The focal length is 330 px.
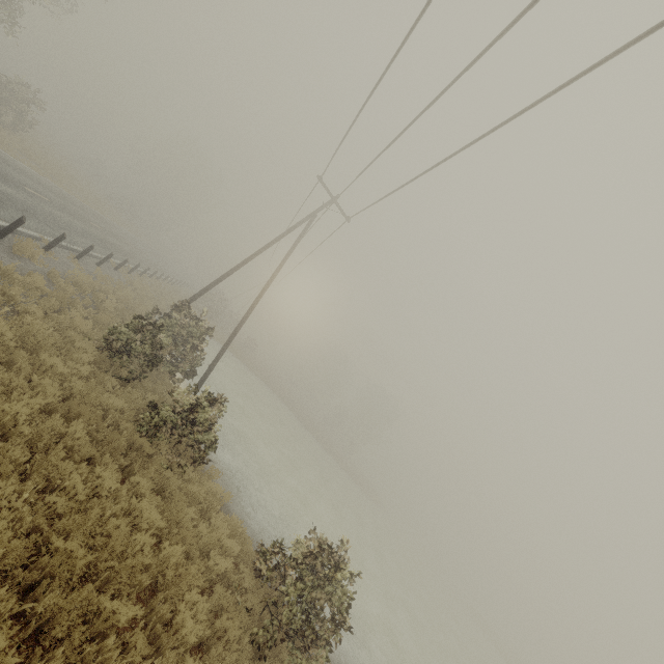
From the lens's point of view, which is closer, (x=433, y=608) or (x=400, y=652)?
(x=400, y=652)

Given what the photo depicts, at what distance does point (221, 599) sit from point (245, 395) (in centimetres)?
2198

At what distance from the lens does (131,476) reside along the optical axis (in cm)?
762

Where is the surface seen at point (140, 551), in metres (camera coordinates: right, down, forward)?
(-3.39, 3.88, 5.88)

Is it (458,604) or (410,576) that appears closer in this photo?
(410,576)

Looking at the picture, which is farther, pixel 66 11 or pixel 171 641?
pixel 66 11

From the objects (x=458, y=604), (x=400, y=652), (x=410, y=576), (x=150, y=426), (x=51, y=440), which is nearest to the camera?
(x=51, y=440)

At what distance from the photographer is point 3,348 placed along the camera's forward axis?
698 centimetres

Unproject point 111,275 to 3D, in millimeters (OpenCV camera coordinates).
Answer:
(-12565, -3223, 18922)

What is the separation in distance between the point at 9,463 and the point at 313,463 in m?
29.3

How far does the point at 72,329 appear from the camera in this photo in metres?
10.2

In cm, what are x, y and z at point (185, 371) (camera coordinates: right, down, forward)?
(-626, 170, 1416)

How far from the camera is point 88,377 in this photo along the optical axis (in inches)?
360

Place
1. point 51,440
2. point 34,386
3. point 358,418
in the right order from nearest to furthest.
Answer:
point 51,440
point 34,386
point 358,418

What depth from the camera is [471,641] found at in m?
32.8

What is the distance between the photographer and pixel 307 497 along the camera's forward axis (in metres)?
21.1

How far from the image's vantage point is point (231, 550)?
8.16m

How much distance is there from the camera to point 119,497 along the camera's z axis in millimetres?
6609

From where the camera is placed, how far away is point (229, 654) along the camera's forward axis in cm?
591
